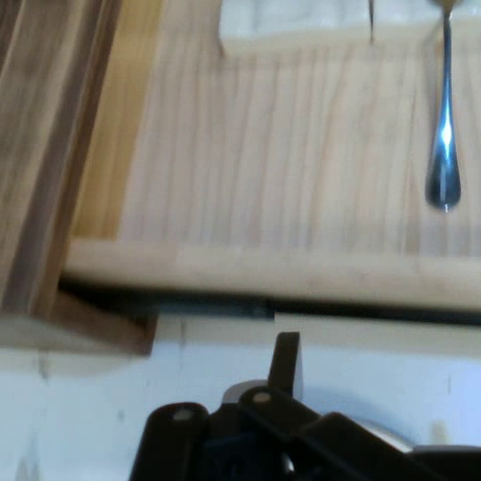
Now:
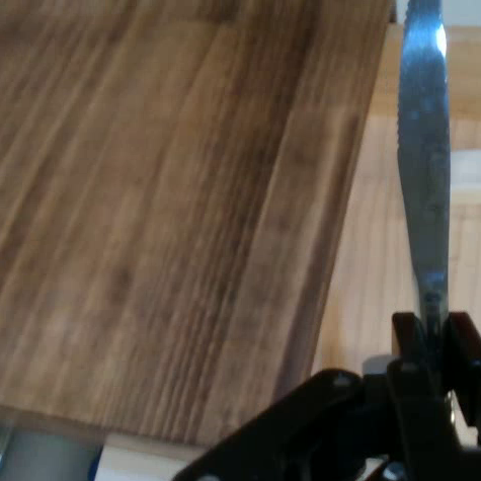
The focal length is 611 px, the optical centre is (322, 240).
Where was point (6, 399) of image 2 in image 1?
out of view
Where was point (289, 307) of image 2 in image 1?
[35, 156]
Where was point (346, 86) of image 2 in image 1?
out of view
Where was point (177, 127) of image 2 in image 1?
out of view
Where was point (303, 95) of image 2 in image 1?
out of view
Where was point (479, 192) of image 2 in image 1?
[291, 34]
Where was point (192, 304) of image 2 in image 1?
out of view
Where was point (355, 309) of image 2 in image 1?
[165, 173]
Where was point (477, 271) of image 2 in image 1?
[292, 121]
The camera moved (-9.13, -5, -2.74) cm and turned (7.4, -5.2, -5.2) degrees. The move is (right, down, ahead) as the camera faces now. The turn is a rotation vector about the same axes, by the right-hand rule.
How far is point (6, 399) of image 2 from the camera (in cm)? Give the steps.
In image 1: out of view, so can't triangulate
Depth by eye ≈ 35.2 cm
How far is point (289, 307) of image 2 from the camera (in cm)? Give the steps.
In image 1: (35, 156)
Lens distortion: small
Without the rotation = (35, 156) rotated by (-7.4, 5.2, 5.2) degrees = (108, 215)
Parallax in x = 108 - 289 = -181 px
Pixels from centre = 108 - 322 = -214 px
Depth = (focal length * move right - pixels from centre * move ahead) / parallax = (611 * (-9.13) - (-214) * (-2.74)) / (-181) = (-5578.43 - 586.36) / (-181) = -6164.79 / (-181) = 34.1 cm
